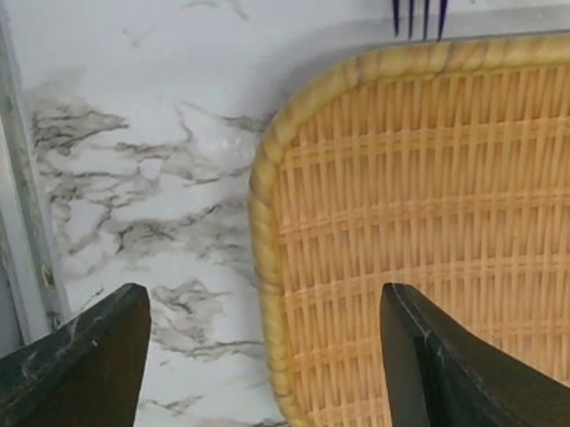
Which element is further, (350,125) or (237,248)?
(237,248)

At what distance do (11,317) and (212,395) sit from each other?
10.4cm

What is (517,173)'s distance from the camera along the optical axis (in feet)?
0.831

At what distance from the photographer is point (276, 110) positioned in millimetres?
256

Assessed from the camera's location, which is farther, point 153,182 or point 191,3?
point 153,182

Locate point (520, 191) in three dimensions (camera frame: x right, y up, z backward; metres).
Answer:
(0.096, 0.009, -0.257)

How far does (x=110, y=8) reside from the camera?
0.797ft

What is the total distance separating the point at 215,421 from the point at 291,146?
0.160 metres

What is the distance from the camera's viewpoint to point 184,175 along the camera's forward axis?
0.884 ft

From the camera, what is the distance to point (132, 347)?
0.434 feet

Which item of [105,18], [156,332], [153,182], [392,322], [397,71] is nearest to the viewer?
[392,322]

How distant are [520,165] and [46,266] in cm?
21.2

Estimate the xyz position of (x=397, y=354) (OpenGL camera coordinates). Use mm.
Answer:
(23, -29, -128)

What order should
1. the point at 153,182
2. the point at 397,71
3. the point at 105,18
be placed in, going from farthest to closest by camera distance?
the point at 153,182 > the point at 105,18 > the point at 397,71

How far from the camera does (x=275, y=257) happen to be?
0.255 metres

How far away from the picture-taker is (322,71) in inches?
9.84

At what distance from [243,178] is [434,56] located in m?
0.094

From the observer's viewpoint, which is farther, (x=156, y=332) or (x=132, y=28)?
(x=156, y=332)

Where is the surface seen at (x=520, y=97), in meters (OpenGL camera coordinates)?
(0.087, 0.043, -0.233)

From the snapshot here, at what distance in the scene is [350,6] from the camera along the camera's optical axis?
23.9 cm

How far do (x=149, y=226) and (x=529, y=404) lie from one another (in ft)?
0.729

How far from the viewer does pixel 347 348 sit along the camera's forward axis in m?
0.284

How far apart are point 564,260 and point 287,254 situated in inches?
4.71
